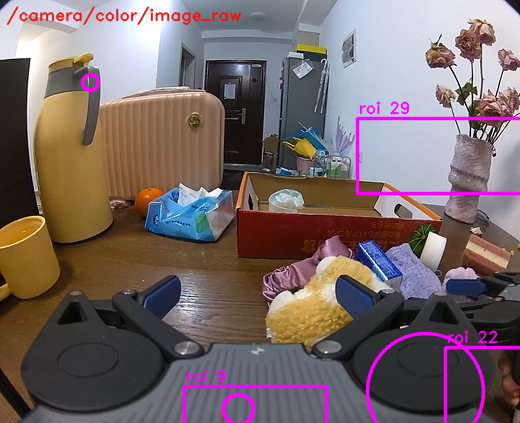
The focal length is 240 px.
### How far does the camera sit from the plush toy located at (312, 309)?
174 millimeters.

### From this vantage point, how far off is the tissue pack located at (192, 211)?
368 millimeters.

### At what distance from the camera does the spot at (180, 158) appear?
459 millimeters.

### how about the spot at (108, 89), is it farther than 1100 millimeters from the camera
Yes.

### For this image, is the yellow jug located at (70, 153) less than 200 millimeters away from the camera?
No.

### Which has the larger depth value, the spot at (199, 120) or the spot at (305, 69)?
The spot at (305, 69).

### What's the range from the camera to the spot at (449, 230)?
456 millimeters.

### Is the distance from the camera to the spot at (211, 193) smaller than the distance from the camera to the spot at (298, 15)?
Yes.

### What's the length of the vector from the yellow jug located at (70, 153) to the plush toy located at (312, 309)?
383 millimeters.

